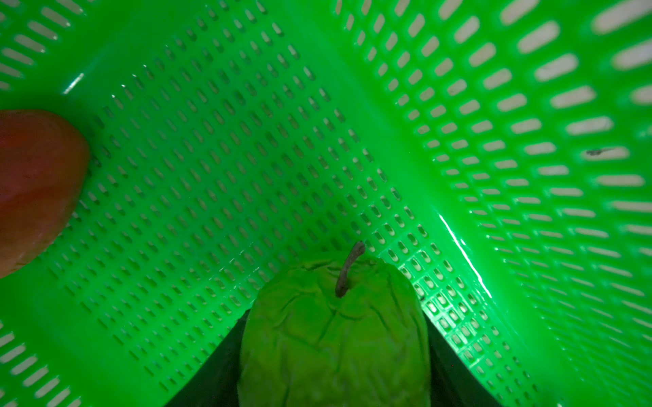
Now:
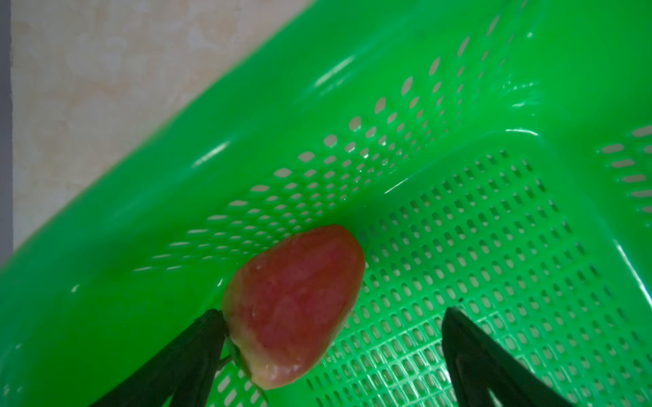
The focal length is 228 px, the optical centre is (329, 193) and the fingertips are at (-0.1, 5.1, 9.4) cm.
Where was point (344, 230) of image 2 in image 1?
[54, 121]
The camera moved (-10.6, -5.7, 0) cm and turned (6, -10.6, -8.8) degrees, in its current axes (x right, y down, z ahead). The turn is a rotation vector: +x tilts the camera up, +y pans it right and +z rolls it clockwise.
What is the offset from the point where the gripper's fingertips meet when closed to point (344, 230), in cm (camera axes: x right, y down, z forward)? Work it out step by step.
In image 1: (54, 121)
Lens distortion: small
Corrected for the turn = (54, 121) rotated by (-6, 10.6, 8.8) degrees = (155, 126)
Disparity in x = 155 - 344 = -189 px
Pixels from centre = 155 - 329 = -174 px
Depth = (focal length * move right - pixels from centre * move ahead) / disparity = (228 * (-10.6) - (-174) * 0) / (-189) = (-2416.8 - 0) / (-189) = -2416.8 / (-189) = 12.8 cm
Right of the camera ~ 0.9 cm
Down from the camera ~ 1.9 cm
From the fingertips = (right, down, depth) - fingertips = (0.9, 1.9, 12.8) - (-0.1, 5.1, 9.4) = (1.0, -3.2, 3.4) cm
Between the fingers? no
